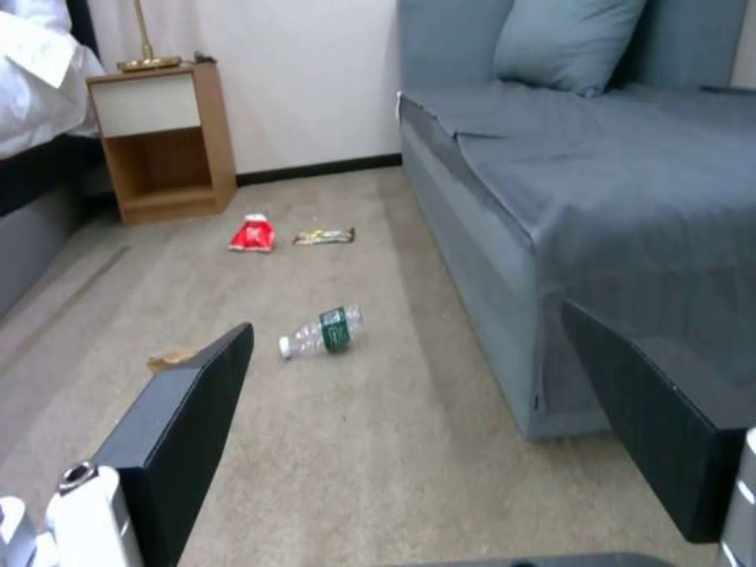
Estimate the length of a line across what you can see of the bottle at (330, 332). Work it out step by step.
Physical size: about 18.0 cm
Opposite edges: (280, 349), (363, 321)
Size in the image = sqrt((363 - 280)^2 + (349 - 321)^2) = 88 px
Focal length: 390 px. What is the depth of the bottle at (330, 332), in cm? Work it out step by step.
Distance from the camera = focal length * physical size / size in the image = 390 * 18.0 / 88 = 79.8 cm
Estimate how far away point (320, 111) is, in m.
1.84
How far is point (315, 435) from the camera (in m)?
0.66
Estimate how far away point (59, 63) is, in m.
1.17
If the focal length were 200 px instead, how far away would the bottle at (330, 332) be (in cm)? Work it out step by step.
Distance from the camera = focal length * physical size / size in the image = 200 * 18.0 / 88 = 40.9 cm
